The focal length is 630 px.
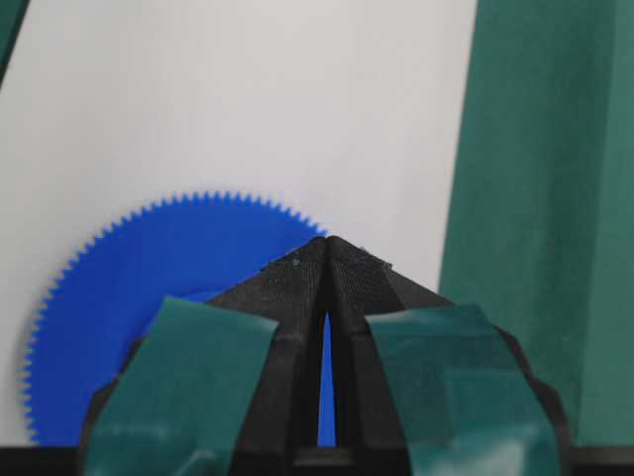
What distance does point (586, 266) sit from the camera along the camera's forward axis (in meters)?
0.285

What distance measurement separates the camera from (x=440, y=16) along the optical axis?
30.3cm

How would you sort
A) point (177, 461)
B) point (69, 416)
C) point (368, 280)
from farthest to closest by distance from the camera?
point (69, 416)
point (368, 280)
point (177, 461)

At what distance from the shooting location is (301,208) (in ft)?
0.894

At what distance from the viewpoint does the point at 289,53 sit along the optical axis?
289 millimetres

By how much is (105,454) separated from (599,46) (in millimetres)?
318

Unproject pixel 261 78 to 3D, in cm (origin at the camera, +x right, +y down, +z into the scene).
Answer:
(-2.0, -7.0, 28.5)

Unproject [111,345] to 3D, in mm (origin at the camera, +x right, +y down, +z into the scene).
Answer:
(-76, 43, 245)

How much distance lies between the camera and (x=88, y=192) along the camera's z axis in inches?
10.49

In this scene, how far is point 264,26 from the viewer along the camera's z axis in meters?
0.290

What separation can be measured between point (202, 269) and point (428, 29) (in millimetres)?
157

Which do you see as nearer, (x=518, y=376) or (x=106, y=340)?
(x=518, y=376)

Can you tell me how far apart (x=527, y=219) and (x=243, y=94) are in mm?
141

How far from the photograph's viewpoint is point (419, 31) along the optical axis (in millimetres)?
299

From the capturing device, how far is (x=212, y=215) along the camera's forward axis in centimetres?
26.3

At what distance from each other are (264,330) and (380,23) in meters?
0.246

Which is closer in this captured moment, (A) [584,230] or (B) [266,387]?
(B) [266,387]

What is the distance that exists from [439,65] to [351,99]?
47mm

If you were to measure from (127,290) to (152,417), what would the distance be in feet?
0.633

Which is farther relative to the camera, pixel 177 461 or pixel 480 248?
pixel 480 248

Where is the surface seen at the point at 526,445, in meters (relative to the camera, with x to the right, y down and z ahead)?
(0.023, 0.022, 0.064)

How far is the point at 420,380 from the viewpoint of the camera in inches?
2.92

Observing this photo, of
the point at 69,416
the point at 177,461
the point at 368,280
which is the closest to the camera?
the point at 177,461
